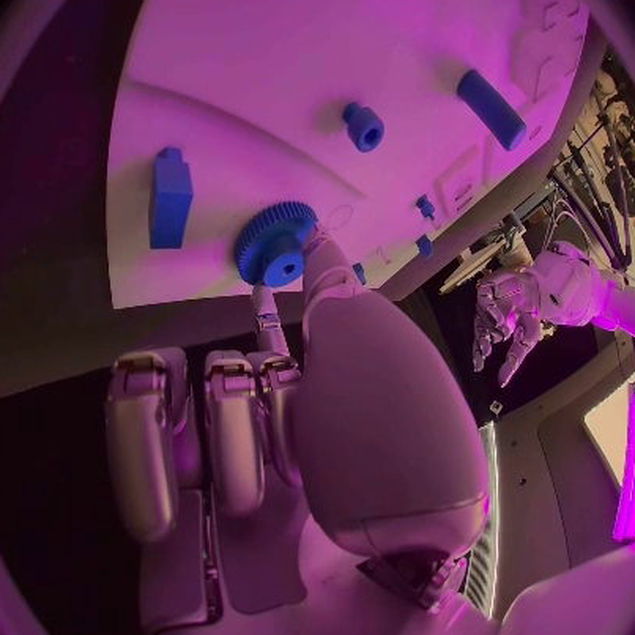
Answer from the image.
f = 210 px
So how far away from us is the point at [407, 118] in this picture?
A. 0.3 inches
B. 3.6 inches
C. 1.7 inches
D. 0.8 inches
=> B
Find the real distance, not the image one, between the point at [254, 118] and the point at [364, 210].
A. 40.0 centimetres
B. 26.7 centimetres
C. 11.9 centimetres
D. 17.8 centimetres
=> C
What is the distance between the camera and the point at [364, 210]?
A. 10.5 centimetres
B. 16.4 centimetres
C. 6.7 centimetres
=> B
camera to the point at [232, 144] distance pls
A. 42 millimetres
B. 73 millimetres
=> B
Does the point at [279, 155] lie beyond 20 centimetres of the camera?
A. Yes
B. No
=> B
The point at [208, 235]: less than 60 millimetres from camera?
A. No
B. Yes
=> A
